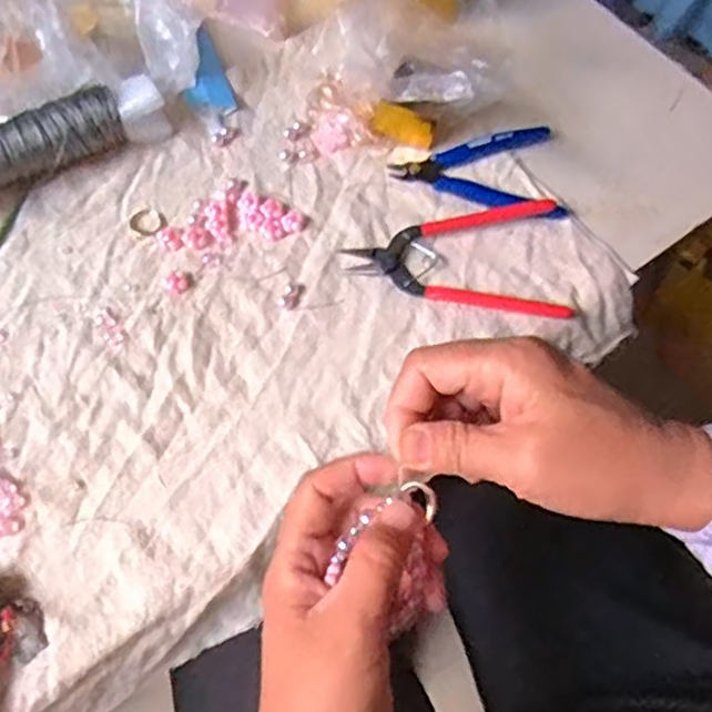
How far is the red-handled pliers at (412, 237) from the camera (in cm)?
46.3
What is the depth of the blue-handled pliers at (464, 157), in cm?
49.8
